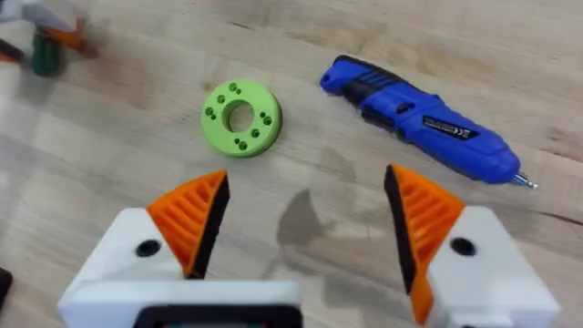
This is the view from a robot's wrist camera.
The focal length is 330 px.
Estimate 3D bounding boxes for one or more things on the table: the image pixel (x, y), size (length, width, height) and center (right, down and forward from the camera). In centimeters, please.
1. blue electric screwdriver: [418, 117], [22.6, 4.9, 4.9], [13.4, -3.7, 33.0] cm
2. green round disc: [264, 129], [9.0, 8.4, 2.0], [-5.5, -5.0, 38.0] cm

